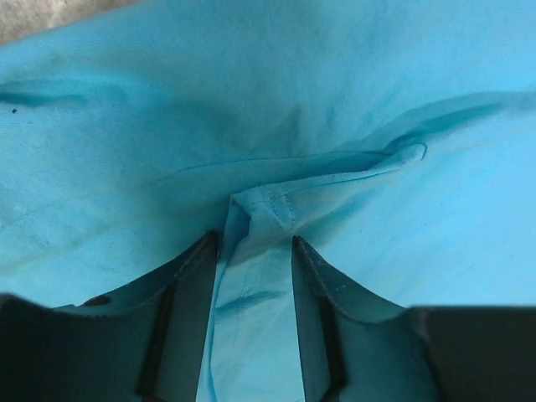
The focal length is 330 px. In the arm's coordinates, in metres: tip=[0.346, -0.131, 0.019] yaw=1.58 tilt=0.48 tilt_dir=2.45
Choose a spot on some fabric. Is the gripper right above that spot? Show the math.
Fabric: pixel (365, 129)
Where the gripper would land: (253, 241)
Error right in the picture ≈ 0.052 m
Error up in the picture ≈ 0.047 m
Picture right, in the arm's axes = (cos(yaw), sin(yaw)) = (cos(1.58), sin(1.58)) = (-0.009, 1.000)
Picture up, in the arm's axes = (-sin(yaw), cos(yaw)) = (-1.000, -0.009)
Move = error right × picture right + error up × picture up = 0.052 × (-0.009, 1.000) + 0.047 × (-1.000, -0.009) = (-0.047, 0.052) m
Goal = tip + move = (0.346, -0.131) + (-0.047, 0.052) = (0.299, -0.079) m
Distance to move = √((-0.047)² + 0.052²) = 0.070 m
Lined up (within 0.02 m)? 0.070 ≥ 0.02, so no
